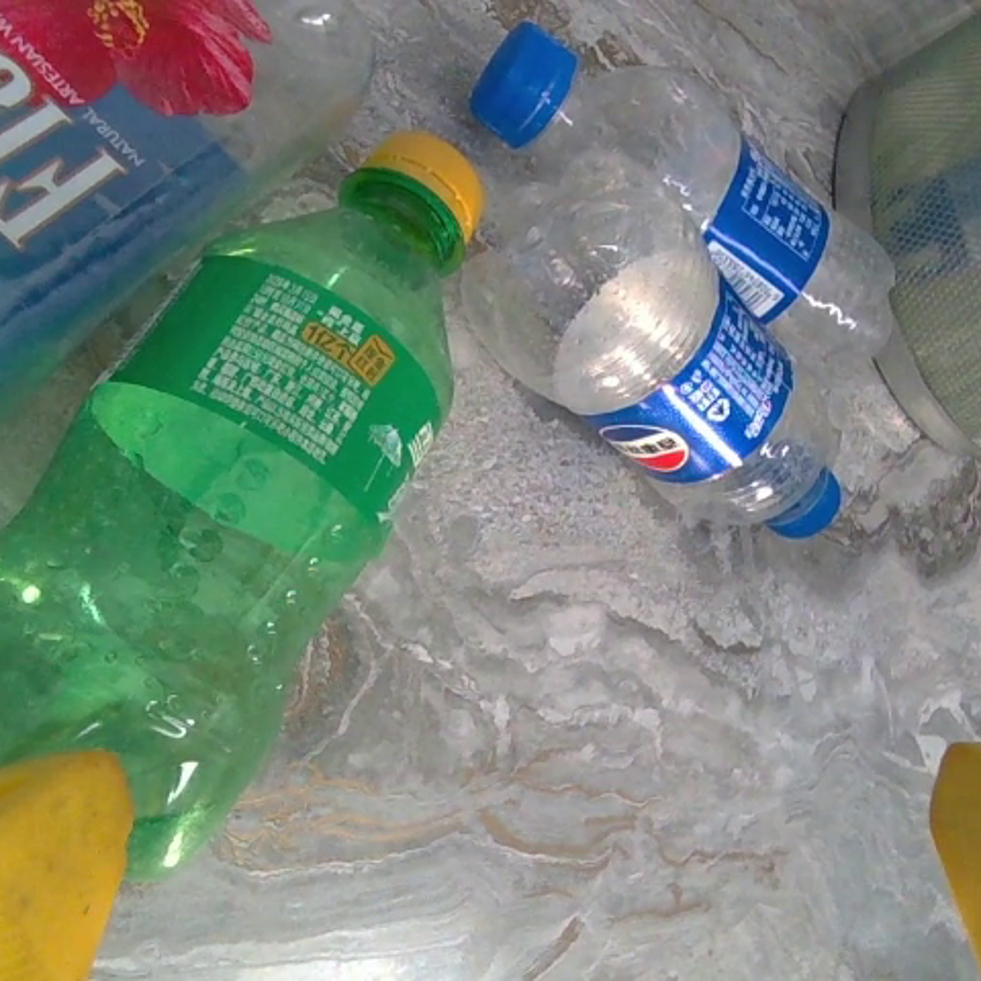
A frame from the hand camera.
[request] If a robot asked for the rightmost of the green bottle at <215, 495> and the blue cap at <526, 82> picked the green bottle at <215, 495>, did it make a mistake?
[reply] Yes
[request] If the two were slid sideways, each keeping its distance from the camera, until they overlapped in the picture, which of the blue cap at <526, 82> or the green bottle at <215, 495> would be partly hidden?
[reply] The blue cap
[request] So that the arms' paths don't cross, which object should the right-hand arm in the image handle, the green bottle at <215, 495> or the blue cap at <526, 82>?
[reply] The blue cap
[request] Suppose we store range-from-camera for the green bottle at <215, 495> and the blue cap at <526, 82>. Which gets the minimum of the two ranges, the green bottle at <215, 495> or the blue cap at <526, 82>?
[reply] The green bottle
